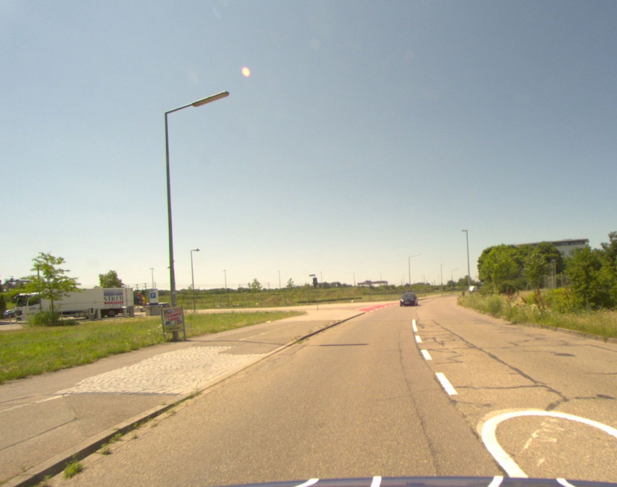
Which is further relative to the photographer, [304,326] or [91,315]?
[91,315]

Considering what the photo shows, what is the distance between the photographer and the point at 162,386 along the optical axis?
7191mm

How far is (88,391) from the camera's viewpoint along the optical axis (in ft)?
23.5

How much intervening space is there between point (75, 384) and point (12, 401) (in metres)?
1.12

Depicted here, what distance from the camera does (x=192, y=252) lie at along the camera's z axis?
43546mm

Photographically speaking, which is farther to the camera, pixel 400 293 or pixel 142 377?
pixel 400 293

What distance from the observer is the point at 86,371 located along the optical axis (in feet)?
31.0

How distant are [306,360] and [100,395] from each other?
4.27m

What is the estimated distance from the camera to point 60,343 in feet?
54.7

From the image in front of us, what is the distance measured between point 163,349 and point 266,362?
15.7 ft

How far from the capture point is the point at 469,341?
35.2 feet

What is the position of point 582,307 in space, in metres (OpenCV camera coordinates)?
(11.51, 2.54, 12.90)

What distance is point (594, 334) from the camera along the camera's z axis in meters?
9.09

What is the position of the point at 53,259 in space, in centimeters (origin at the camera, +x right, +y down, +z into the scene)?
(-1931, 161, 3278)

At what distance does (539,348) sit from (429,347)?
302cm

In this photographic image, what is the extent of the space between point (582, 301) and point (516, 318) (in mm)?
3046

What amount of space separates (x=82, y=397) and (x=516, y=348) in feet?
32.6

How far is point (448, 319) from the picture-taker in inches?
745

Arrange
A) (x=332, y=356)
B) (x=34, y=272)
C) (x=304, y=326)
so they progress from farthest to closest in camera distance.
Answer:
(x=34, y=272), (x=304, y=326), (x=332, y=356)

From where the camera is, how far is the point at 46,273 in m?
32.3

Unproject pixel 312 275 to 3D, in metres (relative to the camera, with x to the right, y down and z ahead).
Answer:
(0.73, 3.49, 38.98)

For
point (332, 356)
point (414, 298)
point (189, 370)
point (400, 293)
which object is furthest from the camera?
point (400, 293)

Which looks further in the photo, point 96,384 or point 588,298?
point 588,298
